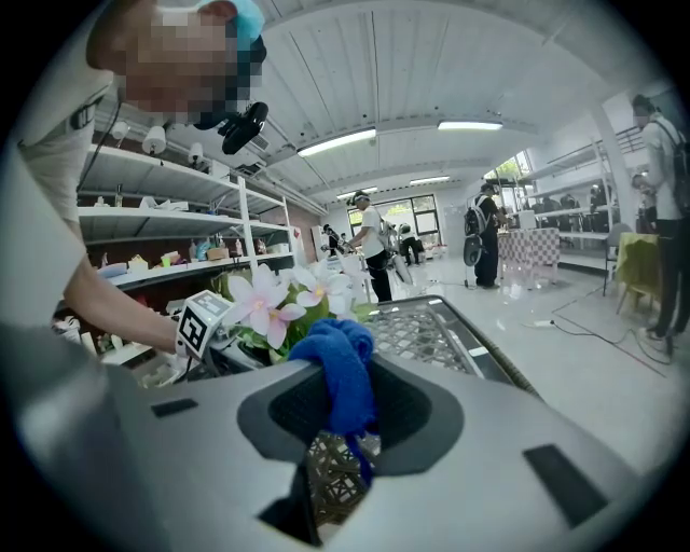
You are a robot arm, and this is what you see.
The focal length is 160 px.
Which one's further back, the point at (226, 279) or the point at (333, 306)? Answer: The point at (226, 279)
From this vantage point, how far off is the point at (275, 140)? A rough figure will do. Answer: 2.1 m
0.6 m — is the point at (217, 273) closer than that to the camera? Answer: Nope
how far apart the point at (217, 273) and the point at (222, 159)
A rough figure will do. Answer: 1.7 m
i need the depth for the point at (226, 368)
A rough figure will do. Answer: 0.2 m
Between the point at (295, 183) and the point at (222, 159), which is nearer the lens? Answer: The point at (222, 159)
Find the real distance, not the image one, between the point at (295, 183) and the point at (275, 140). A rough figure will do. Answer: 1.8 m
